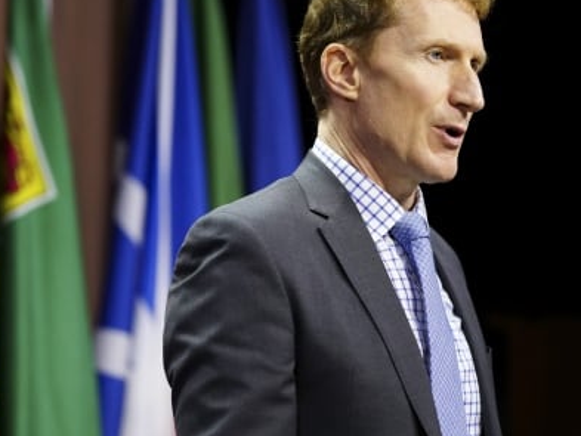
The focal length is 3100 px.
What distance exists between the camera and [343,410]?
12.4 ft

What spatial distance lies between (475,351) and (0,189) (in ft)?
11.0

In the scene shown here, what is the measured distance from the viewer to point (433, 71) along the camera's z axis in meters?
4.17

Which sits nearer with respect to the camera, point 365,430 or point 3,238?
point 365,430

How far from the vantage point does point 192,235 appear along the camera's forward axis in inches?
158

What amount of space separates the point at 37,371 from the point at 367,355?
3639mm

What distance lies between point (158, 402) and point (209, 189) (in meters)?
0.76

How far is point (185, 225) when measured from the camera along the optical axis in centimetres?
811

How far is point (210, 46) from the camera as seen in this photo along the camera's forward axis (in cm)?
840

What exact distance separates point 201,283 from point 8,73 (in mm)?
3851

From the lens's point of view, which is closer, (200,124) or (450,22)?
(450,22)

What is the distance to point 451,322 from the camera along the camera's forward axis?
434 cm

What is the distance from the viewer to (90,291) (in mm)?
8266

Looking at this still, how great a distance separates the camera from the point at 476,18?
4.32 m

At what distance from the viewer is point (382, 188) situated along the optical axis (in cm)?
421

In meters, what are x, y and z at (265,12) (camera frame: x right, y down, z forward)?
(-0.07, -0.58, 8.68)

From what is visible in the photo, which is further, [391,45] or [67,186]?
[67,186]

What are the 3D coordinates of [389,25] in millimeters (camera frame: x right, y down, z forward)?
(134, -261, 4213)

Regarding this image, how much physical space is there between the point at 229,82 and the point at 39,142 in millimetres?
1023

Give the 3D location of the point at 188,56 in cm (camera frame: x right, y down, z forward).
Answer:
(-27, -43, 820)

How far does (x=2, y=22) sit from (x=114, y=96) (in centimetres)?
53
